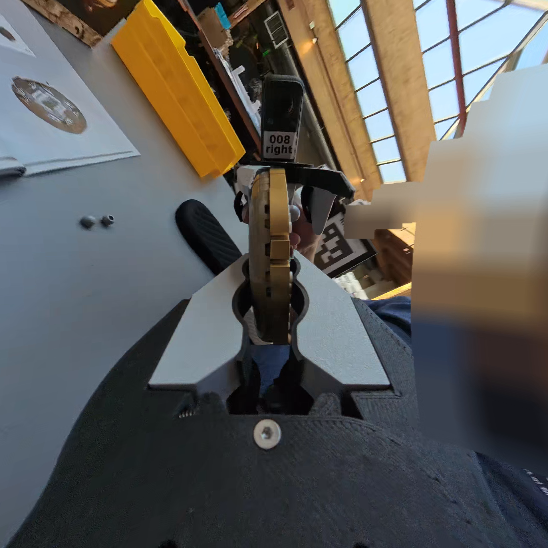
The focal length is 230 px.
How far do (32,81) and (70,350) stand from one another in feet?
0.874

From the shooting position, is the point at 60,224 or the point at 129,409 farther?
the point at 60,224

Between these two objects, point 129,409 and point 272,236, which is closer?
point 129,409

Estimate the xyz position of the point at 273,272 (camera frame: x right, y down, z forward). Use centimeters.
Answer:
(0.0, -0.1, 9.8)

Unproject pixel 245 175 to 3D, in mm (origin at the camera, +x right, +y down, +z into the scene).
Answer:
(-22, -75, 175)

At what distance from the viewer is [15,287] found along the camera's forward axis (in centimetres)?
14.3

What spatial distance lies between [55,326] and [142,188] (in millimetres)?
221

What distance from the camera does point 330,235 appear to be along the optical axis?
0.919 m

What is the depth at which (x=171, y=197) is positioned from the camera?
372 millimetres

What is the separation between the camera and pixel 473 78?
4735 mm

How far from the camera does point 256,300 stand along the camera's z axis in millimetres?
105

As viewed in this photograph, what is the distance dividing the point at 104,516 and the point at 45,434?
0.138 metres

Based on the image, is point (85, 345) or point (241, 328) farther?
point (85, 345)

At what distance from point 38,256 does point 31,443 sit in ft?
0.380

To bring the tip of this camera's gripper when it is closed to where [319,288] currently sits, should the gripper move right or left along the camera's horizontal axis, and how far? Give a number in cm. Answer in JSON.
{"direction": "right", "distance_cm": 2.0}

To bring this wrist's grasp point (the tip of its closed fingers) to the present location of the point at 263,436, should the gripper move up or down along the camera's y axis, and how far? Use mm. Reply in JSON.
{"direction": "down", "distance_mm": 52}

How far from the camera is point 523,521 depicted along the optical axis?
0.166 meters

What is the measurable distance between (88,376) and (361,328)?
0.182m

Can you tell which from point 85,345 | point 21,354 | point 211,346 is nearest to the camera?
point 211,346

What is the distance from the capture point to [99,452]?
5.1 cm

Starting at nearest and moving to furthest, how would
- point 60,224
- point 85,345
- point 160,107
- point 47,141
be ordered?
point 85,345 < point 60,224 < point 47,141 < point 160,107

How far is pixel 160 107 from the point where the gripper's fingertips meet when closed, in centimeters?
50.6

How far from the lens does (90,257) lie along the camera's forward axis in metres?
0.197

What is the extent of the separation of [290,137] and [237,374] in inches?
10.89

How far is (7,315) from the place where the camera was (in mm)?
134

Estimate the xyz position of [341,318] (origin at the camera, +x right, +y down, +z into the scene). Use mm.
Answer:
(25, 16, 85)

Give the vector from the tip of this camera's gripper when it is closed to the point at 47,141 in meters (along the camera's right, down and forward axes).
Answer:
(-0.205, -0.106, 0.056)
